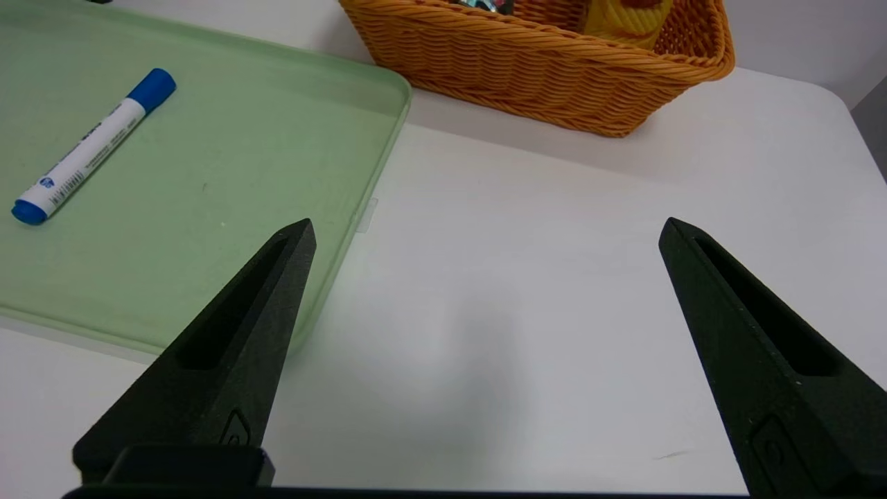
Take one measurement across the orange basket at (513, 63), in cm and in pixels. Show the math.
Real size ≈ 24.8 cm
Opposite edges: (389, 68), (732, 68)
Size in the image = 732 - 389 = 343 px
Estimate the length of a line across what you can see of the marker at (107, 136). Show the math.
Real size ≈ 14.2 cm
Opposite edges: (20, 220), (170, 76)
Size in the image = sqrt((170 - 20)^2 + (220 - 76)^2) = 208 px
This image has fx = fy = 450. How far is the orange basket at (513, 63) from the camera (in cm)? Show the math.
Depth = focal length * real size / size in the image = 450 * 24.8 / 343 = 32.5 cm
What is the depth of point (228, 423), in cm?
6.9
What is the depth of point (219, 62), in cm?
37.0
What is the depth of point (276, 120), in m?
0.34
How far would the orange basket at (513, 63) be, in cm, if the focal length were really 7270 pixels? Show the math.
Depth = focal length * real size / size in the image = 7270 * 24.8 / 343 = 525.6 cm
